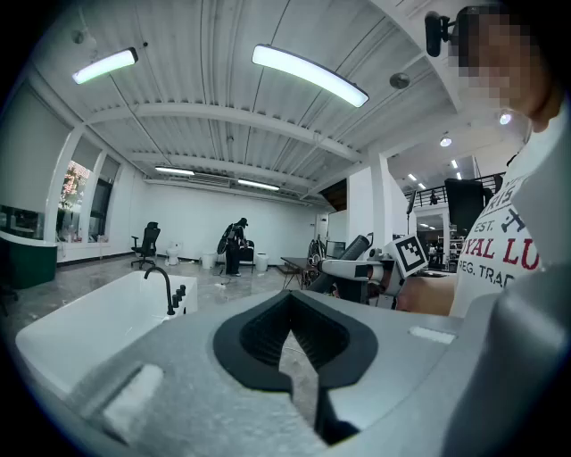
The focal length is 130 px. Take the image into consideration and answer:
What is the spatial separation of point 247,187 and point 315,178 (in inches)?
97.42

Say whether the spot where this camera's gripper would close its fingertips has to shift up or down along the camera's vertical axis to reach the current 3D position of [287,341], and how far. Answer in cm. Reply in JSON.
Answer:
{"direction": "down", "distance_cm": 121.4}

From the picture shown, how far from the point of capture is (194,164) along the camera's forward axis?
2880 millimetres

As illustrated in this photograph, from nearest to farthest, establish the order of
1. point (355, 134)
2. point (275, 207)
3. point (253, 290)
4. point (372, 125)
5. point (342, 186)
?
point (372, 125), point (355, 134), point (253, 290), point (342, 186), point (275, 207)

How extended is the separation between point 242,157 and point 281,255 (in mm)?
3570

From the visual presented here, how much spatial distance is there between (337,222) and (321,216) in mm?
2013

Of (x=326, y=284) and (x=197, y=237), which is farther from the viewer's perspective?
(x=197, y=237)

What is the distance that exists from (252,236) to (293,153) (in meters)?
3.112

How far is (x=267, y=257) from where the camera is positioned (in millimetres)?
4367

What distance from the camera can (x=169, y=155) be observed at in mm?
2532

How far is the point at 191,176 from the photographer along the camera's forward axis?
349.1cm

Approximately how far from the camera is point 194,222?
3.959 metres

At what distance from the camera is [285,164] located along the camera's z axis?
3147 mm

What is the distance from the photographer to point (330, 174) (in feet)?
10.189

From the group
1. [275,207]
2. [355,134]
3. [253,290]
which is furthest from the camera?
[275,207]

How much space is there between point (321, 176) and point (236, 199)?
2.928m

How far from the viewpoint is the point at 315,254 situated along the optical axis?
1.939 meters

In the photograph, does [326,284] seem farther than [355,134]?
No

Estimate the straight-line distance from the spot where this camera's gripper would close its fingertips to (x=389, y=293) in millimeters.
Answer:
184

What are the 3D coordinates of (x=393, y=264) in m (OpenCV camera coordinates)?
(0.175, 0.066, 0.183)

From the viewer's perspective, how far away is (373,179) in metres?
1.961

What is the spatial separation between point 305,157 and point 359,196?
145.8cm

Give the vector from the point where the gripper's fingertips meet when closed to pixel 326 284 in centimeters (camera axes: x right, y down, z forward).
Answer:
(6.5, 5.4, 11.5)

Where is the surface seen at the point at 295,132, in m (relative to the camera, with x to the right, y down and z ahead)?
(0.140, -1.409, 1.826)

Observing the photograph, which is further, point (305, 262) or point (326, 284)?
point (305, 262)

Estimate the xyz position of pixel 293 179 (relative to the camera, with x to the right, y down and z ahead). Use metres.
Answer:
(0.179, -1.231, 3.595)

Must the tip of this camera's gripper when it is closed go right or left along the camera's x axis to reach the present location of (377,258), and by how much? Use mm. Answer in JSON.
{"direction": "right", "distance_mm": 155}
